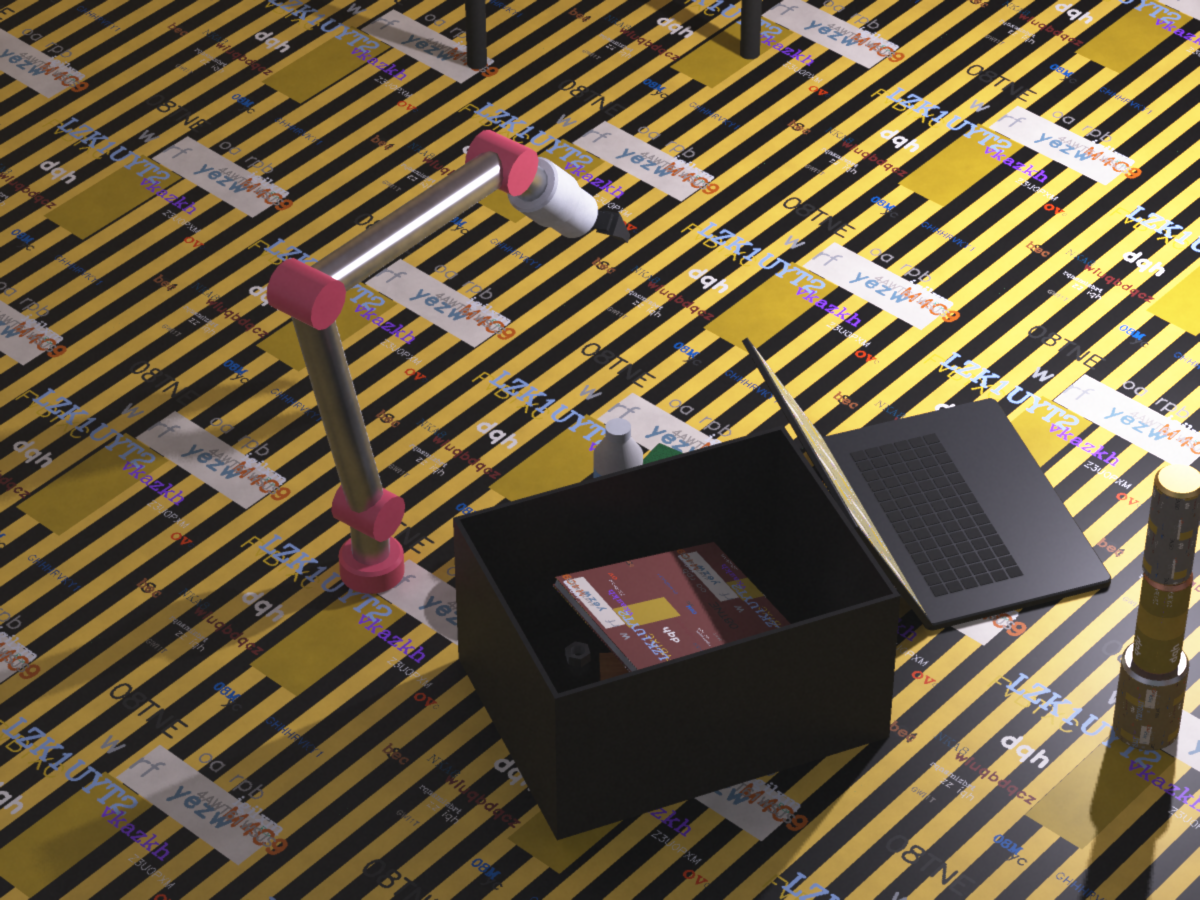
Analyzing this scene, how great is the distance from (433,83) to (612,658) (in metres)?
1.196

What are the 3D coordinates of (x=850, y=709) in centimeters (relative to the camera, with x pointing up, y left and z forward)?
(-28.5, -27.5, 386.9)

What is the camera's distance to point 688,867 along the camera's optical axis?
12.413 feet

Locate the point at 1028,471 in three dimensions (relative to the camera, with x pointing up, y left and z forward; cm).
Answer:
(-2.6, -51.6, 423.7)

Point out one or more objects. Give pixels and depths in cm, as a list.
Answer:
- can [1172,525]: 369.3 cm

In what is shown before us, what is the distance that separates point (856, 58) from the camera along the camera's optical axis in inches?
192.63

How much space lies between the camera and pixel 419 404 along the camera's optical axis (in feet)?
14.267

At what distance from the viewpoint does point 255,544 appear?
4161 millimetres

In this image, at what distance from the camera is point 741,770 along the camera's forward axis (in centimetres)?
386.1

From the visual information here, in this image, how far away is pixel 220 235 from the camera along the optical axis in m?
4.600

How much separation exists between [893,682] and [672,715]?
0.889 ft

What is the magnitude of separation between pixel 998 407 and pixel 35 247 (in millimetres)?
1269

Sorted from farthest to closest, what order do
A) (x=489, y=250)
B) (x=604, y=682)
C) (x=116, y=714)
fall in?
1. (x=489, y=250)
2. (x=116, y=714)
3. (x=604, y=682)

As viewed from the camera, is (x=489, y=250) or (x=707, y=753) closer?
(x=707, y=753)

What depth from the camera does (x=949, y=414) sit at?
14.157ft

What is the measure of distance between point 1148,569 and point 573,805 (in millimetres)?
665

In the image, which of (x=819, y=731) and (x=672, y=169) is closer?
(x=819, y=731)

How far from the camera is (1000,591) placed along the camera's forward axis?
13.395 feet
